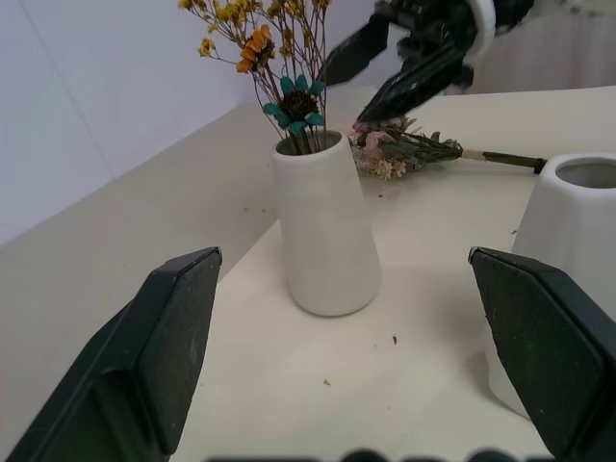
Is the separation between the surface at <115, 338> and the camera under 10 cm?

yes

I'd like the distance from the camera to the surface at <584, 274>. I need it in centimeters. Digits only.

16.8

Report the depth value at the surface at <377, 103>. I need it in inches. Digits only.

10.0

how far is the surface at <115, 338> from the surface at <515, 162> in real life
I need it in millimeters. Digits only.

460

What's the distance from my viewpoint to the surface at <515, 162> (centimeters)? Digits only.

42.5

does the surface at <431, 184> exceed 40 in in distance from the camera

no

